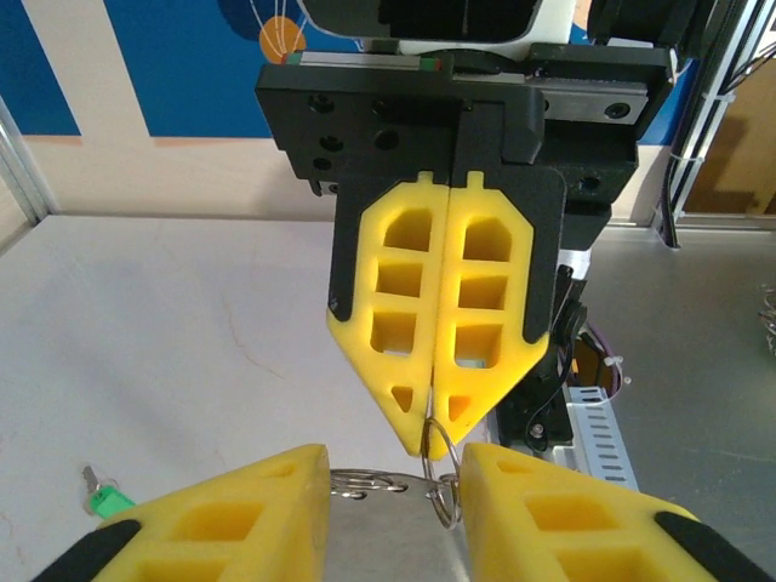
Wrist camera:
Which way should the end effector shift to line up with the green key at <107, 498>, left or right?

Left

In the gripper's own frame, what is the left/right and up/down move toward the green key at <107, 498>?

0.253 m left and 0.276 m down

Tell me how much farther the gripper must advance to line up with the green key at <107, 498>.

0.226 m

